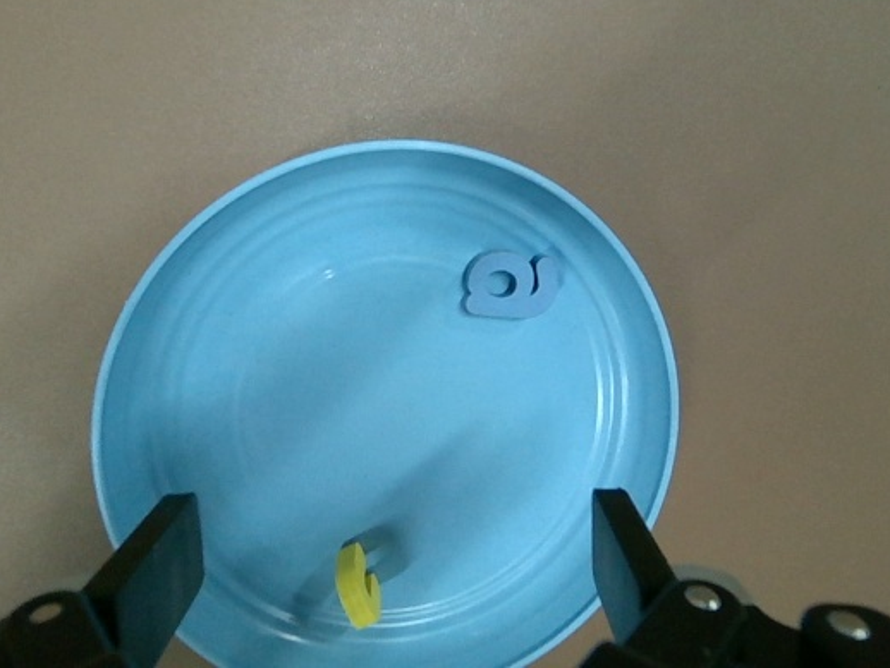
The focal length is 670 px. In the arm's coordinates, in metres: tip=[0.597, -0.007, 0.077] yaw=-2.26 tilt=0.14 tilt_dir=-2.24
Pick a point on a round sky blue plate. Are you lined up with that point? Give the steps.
Round sky blue plate: at (303, 375)
Going straight down, the gripper lands at: (379, 397)
Gap right in the picture ≈ -0.027 m
Gap up in the picture ≈ 0.010 m
Picture right, in the arm's axes = (cos(yaw), sin(yaw)) = (cos(-2.26), sin(-2.26)) = (-0.636, -0.772)
Picture up, in the arm's axes = (-sin(yaw), cos(yaw)) = (0.772, -0.636)
Move = gap right * picture right + gap up * picture up = -0.027 * (-0.636, -0.772) + 0.010 * (0.772, -0.636) = (0.025, 0.014) m
New position = tip + move = (0.597, -0.007) + (0.025, 0.014) = (0.622, 0.007) m
Distance to move = sqrt(0.025^2 + 0.014^2) = 0.029 m
Lined up (within 0.02 m)? 0.029 >= 0.02, so no
